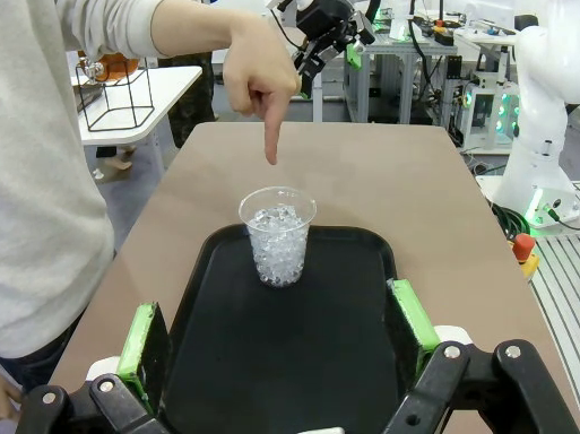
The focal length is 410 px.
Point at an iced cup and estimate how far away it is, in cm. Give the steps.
Position in the image: (276, 214)
Opposite edges: (260, 280), (283, 186)
Span in the image = √((283 - 260)² + (280 - 186)²) = 97 px
Physical span ≈ 12.3 cm
Distance from the camera = focal length · physical span / span in the image = 410 · 12.3 / 97 = 52.0 cm
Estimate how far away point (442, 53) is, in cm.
219.8
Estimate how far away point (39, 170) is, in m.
0.44
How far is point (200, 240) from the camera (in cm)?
60.1
